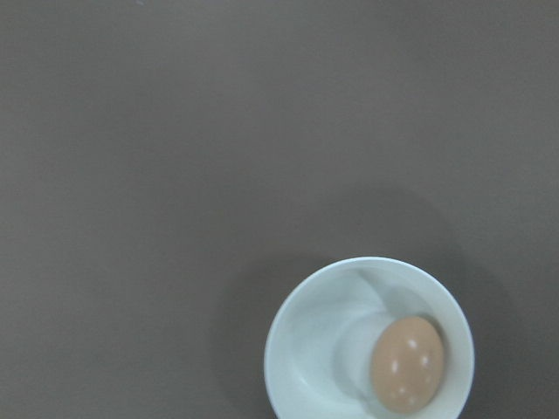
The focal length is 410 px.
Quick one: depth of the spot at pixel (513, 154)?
26.2cm
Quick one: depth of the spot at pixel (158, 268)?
24.8cm
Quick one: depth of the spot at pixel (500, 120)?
26.2cm
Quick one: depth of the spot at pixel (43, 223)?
24.4cm
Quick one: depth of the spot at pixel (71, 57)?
24.6cm
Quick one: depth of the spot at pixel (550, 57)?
26.5cm
